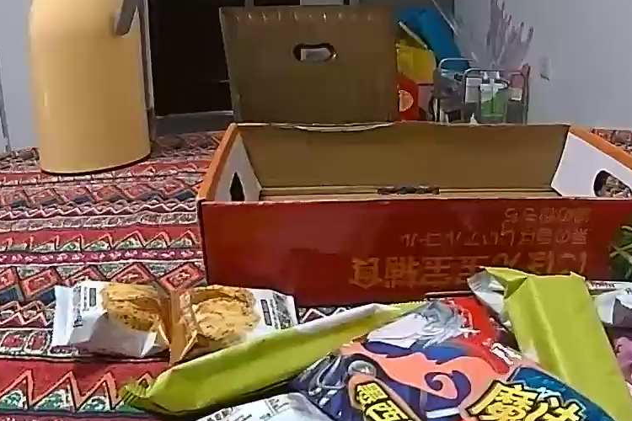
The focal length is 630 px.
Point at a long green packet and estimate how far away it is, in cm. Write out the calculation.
Pixel: (208, 382)
Edge pixels: (263, 334), (281, 383)
Span in pixels = sqrt((281 - 263)^2 + (383 - 334)^2) = 52 px
Physical span: about 2.3 cm
Depth = focal length * physical span / span in pixels = 630 * 2.3 / 52 = 27.9 cm
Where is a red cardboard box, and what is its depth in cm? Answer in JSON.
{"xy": [325, 215], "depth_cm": 35.9}
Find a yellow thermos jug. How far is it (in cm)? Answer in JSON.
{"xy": [86, 66], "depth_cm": 63.4}
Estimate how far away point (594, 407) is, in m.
0.213
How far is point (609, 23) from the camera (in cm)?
154.7
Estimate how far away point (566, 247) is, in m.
0.380
